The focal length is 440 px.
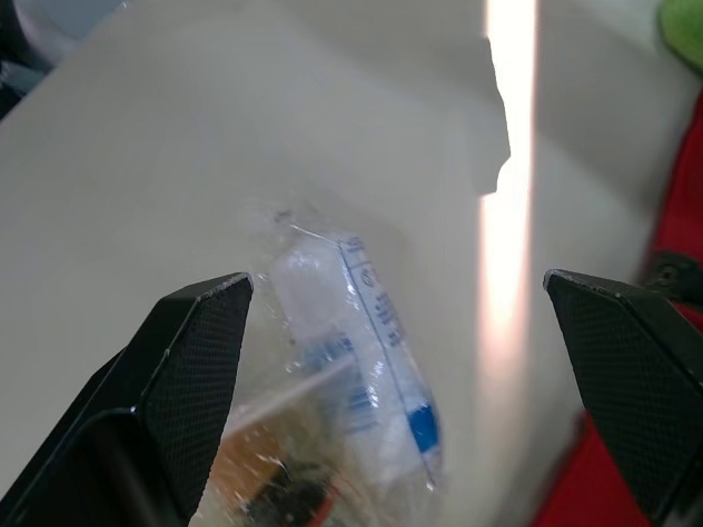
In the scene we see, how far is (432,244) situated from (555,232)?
0.046 metres

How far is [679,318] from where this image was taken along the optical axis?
0.068 metres

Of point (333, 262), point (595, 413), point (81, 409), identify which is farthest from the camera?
point (333, 262)

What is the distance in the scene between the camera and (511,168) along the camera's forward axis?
15.3 centimetres

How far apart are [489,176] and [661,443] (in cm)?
10.4

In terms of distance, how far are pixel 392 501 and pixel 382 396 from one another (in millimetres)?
29

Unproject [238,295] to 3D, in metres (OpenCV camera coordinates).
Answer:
(-0.025, 0.007, 0.094)

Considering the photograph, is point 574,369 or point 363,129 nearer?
point 574,369

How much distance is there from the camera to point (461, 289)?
0.140 m

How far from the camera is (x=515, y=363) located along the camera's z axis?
0.137m

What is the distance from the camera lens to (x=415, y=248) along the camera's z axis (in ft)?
0.457

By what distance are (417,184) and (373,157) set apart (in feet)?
0.056

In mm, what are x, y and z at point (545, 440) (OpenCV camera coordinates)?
(60, 55, 132)

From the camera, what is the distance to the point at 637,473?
69 millimetres

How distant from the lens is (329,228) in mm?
134

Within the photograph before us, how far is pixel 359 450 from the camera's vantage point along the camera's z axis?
0.395 feet

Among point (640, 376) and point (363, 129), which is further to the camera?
point (363, 129)

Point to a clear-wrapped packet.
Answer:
(357, 331)
